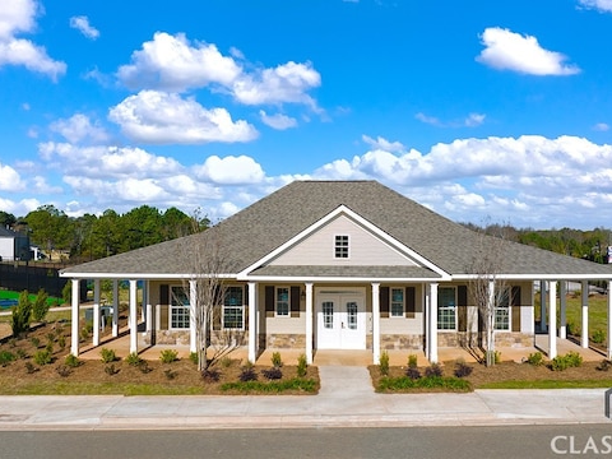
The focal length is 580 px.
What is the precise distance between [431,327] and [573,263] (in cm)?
690

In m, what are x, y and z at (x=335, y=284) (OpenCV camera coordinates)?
(1.20, 2.23, 23.12)

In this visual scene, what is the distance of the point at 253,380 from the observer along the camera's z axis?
18.1 m

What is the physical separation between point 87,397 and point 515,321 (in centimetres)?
1653

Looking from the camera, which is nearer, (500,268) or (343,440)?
(343,440)

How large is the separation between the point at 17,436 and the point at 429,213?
65.3ft

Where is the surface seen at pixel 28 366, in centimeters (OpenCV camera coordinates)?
(-945, 467, 1951)

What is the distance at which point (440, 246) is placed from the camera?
81.2 ft

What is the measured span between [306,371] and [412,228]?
31.7ft

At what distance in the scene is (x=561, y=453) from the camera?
1250 cm

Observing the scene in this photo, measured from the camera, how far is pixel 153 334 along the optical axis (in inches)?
934

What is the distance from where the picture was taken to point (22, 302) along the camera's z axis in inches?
1086

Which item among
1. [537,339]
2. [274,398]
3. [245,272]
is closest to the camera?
[274,398]

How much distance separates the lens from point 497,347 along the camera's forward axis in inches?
924

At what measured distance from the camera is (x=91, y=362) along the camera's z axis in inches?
801

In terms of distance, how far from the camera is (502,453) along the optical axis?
1251cm

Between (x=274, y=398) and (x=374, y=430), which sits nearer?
(x=374, y=430)

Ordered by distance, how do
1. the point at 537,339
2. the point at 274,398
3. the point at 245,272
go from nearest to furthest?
the point at 274,398, the point at 245,272, the point at 537,339

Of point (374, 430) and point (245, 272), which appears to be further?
point (245, 272)

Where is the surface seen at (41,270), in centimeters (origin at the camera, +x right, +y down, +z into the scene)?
(-2121, 333, 4594)

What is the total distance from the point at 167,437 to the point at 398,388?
283 inches

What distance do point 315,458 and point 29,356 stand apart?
14.0 meters

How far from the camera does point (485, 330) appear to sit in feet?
75.3
